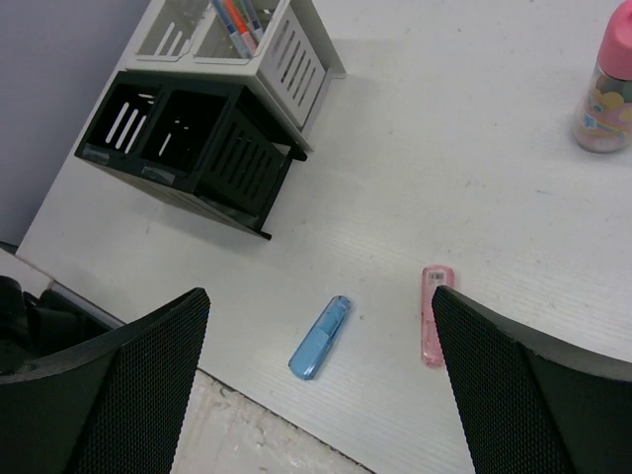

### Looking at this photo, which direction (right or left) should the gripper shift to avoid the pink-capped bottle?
left

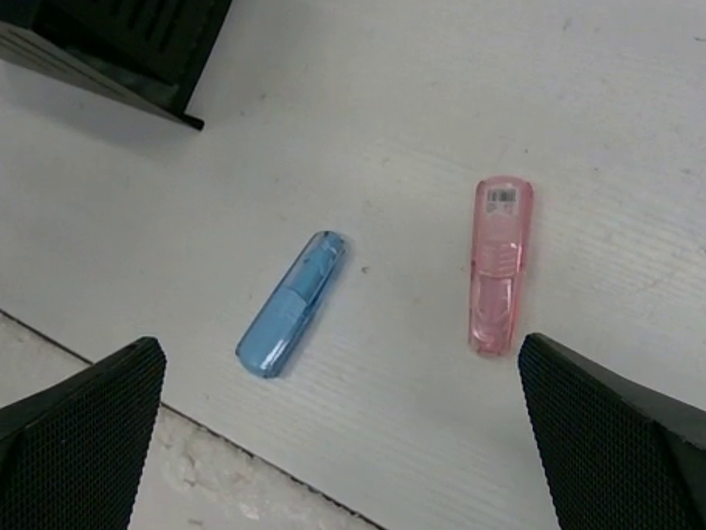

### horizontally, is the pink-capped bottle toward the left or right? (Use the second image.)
right

